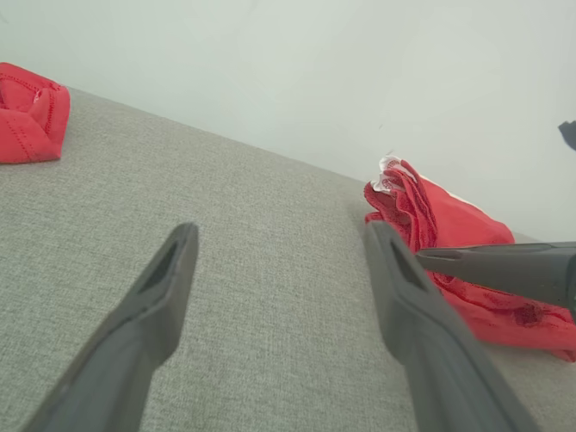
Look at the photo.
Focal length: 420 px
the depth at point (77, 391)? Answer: approx. 0.061 meters
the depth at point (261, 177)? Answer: approx. 0.404 meters
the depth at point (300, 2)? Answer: approx. 0.564 meters
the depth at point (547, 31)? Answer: approx. 0.599 meters
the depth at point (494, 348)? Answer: approx. 0.301 meters
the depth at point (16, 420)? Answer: approx. 0.163 meters
